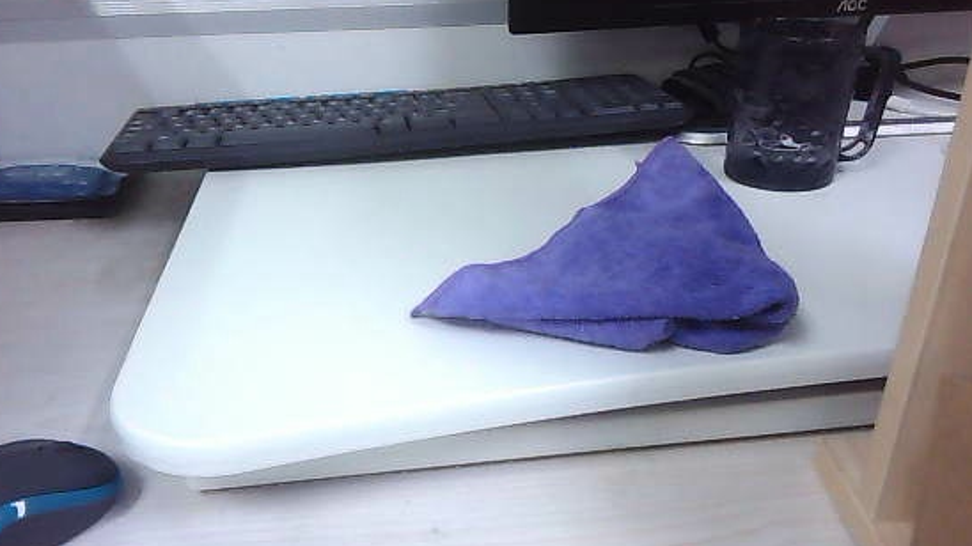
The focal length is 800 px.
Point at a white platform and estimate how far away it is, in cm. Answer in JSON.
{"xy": [281, 358], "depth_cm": 37.4}
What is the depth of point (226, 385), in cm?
35.5
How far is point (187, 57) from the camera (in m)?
0.697
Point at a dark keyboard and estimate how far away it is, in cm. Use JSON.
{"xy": [382, 124], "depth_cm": 62.5}
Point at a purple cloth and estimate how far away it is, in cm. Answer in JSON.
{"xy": [658, 263], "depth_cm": 37.7}
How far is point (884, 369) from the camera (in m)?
0.381
